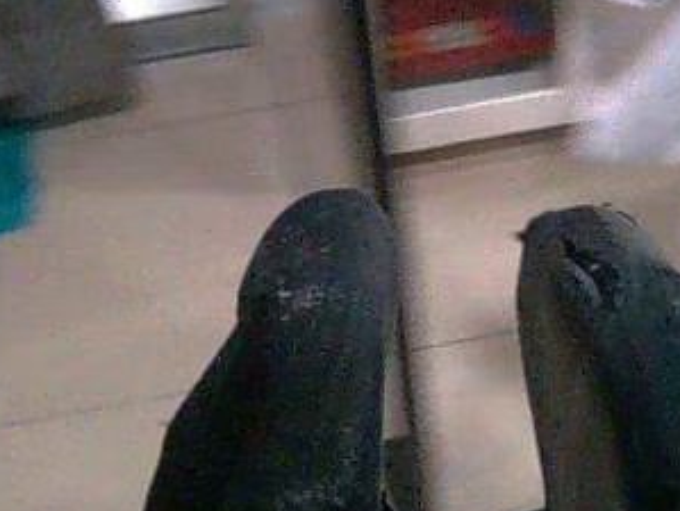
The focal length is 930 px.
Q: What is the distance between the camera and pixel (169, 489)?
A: about 2.6 inches
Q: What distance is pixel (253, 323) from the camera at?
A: about 3.0 inches
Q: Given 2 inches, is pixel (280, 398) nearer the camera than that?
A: nope
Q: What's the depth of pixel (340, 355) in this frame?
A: about 2.8 inches
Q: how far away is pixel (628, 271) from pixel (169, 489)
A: about 1.6 inches
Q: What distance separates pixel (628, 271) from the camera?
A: about 3.0 inches
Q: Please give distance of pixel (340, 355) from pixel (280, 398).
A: about 0.3 inches
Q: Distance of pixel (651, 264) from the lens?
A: about 3.1 inches
